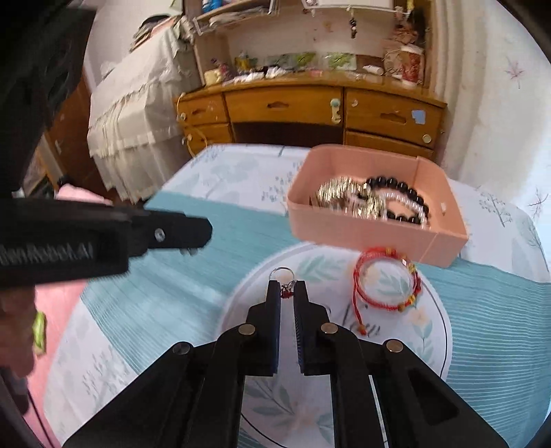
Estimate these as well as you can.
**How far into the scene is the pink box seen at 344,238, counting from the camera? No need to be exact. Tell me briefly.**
Depth: 215 millimetres.

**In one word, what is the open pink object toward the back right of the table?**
Box

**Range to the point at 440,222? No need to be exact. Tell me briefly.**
Maybe 215 millimetres.

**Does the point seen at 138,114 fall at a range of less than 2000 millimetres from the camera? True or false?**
true

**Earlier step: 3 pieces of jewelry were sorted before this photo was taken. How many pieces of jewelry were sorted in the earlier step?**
3 pieces

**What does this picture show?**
A black gripper is over a table with a teal and white cloth, where a red beaded bracelet lies near a pink box of jewelry, with wooden furniture behind.

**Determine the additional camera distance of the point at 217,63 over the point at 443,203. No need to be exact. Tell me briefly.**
Approximately 874 millimetres.

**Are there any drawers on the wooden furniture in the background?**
Yes, there are drawers.

